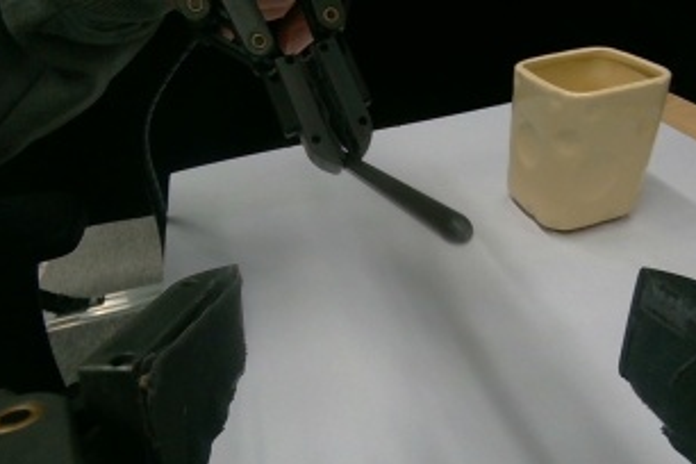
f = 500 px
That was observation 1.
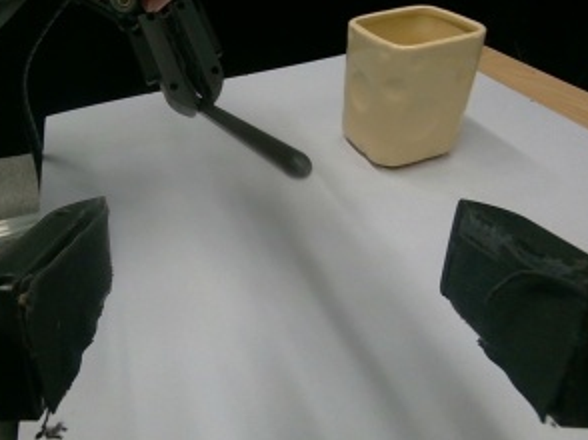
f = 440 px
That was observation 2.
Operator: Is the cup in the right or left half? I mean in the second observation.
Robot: right
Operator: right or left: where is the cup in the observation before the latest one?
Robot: right
